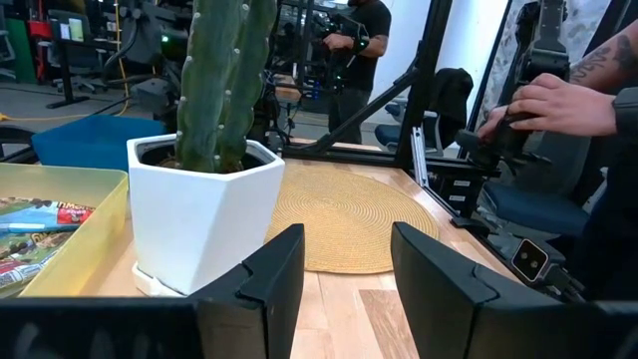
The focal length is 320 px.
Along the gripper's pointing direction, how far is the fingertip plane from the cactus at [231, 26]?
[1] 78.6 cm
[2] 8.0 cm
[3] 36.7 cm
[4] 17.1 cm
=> 4
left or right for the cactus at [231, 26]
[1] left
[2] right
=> 1
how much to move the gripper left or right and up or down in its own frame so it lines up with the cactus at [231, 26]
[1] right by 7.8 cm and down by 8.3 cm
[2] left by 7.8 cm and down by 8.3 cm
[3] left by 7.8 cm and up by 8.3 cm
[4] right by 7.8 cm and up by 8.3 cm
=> 3
